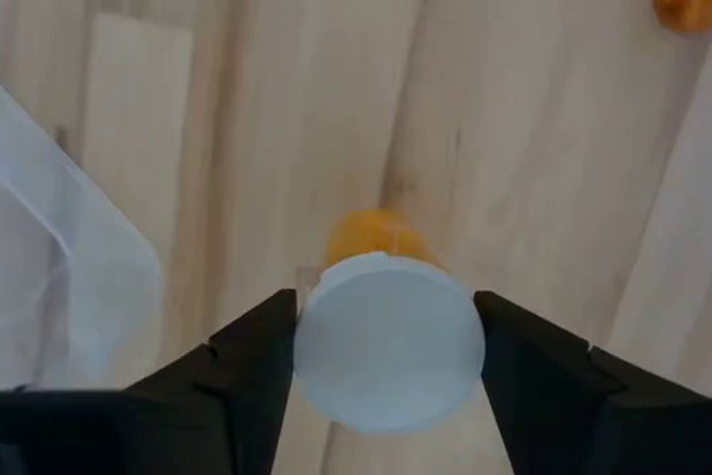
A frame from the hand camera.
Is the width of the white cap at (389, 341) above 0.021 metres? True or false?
true
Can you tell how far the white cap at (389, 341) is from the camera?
92 millimetres or so.
